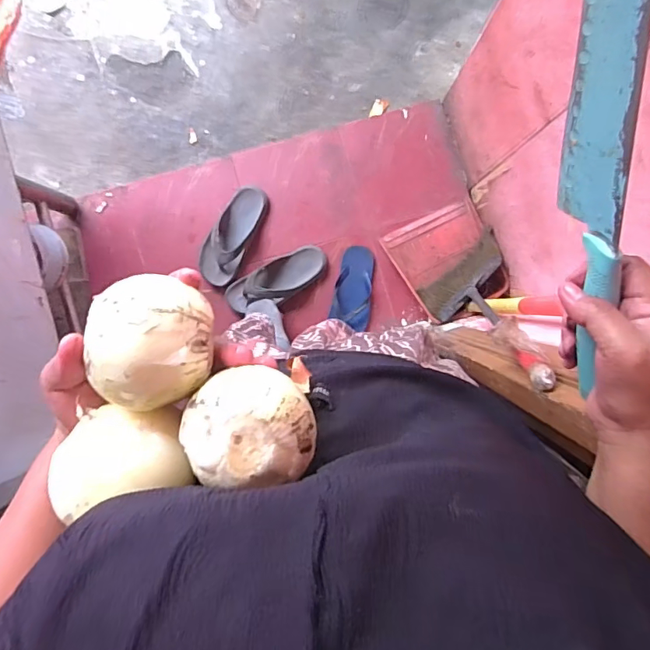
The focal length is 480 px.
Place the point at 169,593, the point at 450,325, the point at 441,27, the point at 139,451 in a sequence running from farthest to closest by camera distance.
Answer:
the point at 441,27 > the point at 450,325 > the point at 139,451 > the point at 169,593

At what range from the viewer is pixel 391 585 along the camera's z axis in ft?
0.602

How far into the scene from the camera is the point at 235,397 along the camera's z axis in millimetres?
250

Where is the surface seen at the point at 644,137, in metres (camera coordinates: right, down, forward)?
(0.390, -0.229, 0.536)

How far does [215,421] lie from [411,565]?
114 mm

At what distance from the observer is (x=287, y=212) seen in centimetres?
130.9

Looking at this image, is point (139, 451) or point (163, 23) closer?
point (139, 451)

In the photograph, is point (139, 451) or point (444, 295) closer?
point (139, 451)

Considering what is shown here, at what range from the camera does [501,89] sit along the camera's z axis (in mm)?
934

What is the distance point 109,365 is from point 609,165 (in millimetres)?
288

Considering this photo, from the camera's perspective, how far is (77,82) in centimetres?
136.2

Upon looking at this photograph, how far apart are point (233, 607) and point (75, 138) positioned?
4.898 feet

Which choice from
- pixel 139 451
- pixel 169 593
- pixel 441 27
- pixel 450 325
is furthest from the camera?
pixel 441 27

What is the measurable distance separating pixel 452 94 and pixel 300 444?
121.4 cm

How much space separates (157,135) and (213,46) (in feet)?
1.008

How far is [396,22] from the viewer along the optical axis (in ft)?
4.421

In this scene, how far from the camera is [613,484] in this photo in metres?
0.296

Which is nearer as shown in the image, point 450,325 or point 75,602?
point 75,602

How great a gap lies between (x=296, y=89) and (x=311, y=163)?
253 mm

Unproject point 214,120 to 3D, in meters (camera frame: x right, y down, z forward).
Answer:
(-0.316, -0.601, 1.383)

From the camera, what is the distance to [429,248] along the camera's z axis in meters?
1.297

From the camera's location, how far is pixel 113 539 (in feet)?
0.705

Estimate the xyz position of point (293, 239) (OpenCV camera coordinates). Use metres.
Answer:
(-0.080, -0.240, 1.314)
